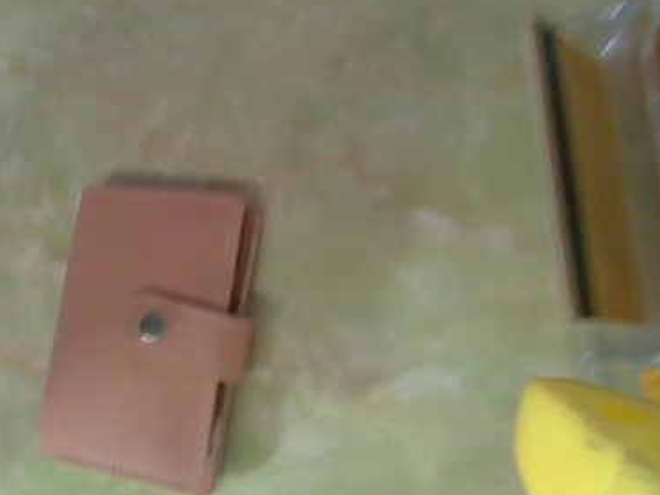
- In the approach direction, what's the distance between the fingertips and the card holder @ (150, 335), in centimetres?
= 13.0
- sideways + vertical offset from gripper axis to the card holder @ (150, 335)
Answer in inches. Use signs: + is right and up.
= [-1.2, -3.7]
